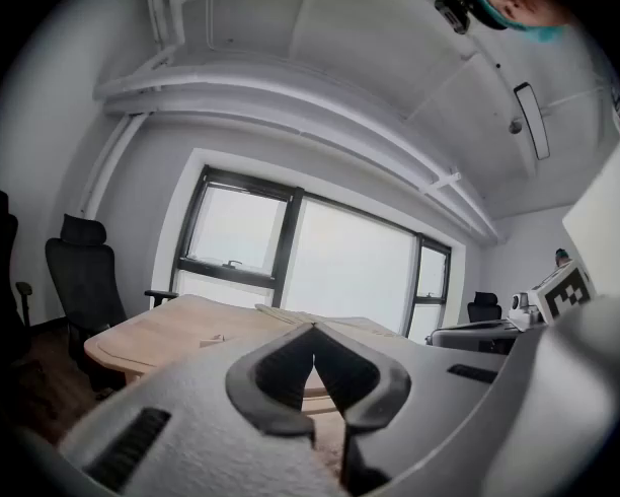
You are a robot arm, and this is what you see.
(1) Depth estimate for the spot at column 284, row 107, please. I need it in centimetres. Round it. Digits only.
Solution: 77
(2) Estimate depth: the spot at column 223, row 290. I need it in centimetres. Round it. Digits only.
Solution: 121
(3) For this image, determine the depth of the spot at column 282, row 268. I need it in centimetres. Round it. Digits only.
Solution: 129
